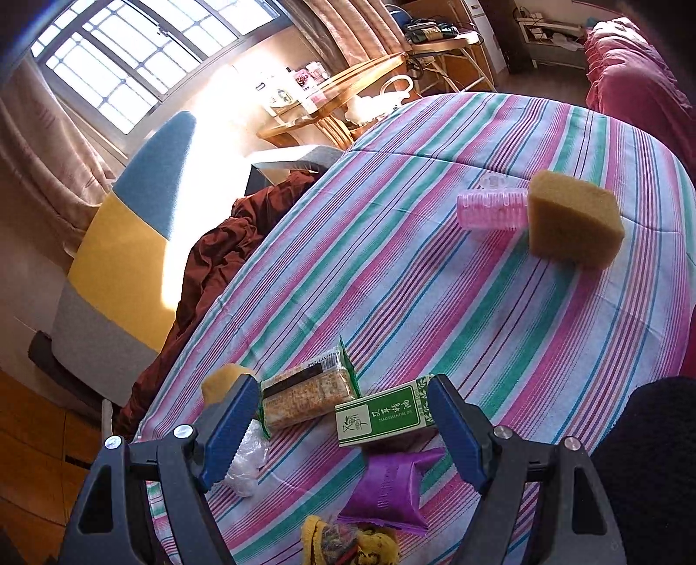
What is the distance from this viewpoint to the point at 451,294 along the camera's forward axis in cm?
20.3

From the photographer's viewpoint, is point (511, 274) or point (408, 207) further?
point (408, 207)

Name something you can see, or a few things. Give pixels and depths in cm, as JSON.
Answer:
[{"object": "carton", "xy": [383, 417], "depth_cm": 15.3}, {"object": "cracker packet", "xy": [307, 396], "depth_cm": 20.7}, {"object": "purple pouch", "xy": [392, 491], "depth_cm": 12.2}]

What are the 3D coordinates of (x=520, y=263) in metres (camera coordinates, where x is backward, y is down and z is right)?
(-0.178, -0.032, 0.143)

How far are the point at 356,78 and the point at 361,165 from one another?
630 mm

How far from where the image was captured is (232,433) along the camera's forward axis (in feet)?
0.27

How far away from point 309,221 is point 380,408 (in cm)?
28.7

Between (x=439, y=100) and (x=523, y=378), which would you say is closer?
(x=523, y=378)

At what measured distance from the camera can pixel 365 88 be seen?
65.4 cm

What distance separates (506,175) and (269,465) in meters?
0.38

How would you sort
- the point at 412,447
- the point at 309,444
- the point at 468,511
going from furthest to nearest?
the point at 309,444, the point at 412,447, the point at 468,511

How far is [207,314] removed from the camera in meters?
0.41

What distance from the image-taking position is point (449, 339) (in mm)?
187

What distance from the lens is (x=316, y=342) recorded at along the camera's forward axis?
257 mm

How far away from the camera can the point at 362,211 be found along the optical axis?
315 millimetres

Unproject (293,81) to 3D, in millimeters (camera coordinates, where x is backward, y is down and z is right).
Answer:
(-794, -902, -196)

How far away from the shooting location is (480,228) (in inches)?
8.42

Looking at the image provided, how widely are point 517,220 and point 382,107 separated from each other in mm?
822
